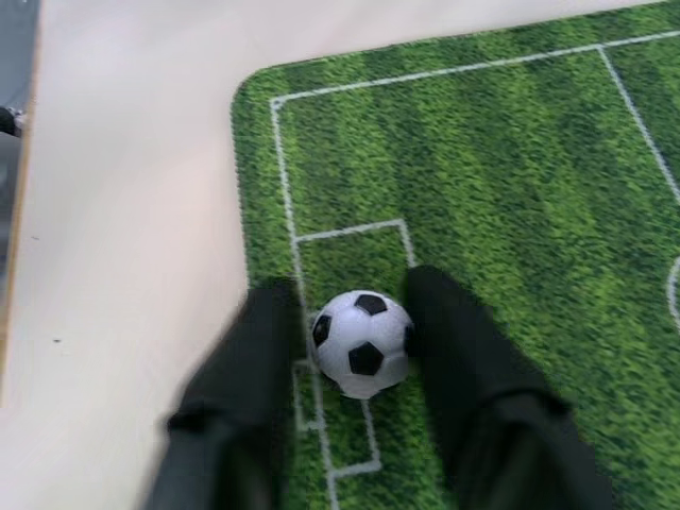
Does the soccer ball have a width larger than 45mm? (yes/no) -> no
